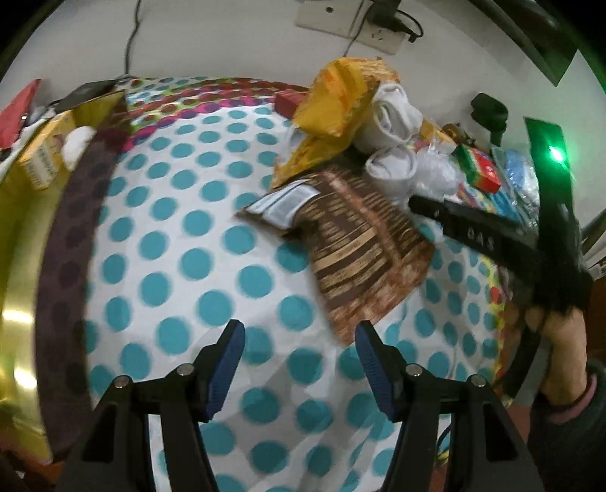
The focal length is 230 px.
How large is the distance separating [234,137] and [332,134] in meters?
0.129

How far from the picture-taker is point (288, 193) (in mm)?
149

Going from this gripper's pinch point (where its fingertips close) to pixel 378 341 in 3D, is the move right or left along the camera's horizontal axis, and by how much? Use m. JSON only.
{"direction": "right", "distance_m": 0.036}

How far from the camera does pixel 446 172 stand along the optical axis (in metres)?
0.175

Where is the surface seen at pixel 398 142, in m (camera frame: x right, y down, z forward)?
(0.082, -0.099, 0.164)

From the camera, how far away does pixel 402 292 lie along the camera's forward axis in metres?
0.158

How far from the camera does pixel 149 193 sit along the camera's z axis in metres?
0.164

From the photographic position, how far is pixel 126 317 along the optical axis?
120 millimetres

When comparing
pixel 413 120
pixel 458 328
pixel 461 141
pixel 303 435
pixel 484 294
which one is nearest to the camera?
pixel 303 435

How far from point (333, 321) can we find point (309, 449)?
87 millimetres

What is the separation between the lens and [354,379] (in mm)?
138

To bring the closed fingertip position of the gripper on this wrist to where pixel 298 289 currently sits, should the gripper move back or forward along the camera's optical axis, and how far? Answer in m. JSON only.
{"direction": "forward", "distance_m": 0.029}

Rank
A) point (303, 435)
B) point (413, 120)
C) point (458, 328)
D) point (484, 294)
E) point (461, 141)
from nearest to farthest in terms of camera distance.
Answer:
point (303, 435) → point (413, 120) → point (458, 328) → point (484, 294) → point (461, 141)

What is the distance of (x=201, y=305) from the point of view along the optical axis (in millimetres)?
138

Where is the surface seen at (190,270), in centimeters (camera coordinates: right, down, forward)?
(-7.4, 0.6, 14.7)

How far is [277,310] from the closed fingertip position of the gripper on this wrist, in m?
0.023

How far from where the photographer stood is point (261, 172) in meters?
0.201

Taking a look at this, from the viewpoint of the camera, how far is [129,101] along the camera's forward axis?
22.1 centimetres

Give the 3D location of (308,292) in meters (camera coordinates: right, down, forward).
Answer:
(0.006, 0.022, 0.160)

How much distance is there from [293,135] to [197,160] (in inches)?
3.84

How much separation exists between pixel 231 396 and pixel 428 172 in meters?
0.240

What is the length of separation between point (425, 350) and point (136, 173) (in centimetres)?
30.0

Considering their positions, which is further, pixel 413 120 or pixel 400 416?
pixel 413 120

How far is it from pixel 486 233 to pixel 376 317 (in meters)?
0.091

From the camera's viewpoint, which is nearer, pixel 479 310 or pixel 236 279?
pixel 236 279

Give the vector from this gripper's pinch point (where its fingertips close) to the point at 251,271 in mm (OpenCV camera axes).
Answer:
(-33, -27, 26)

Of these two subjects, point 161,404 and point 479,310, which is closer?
point 161,404
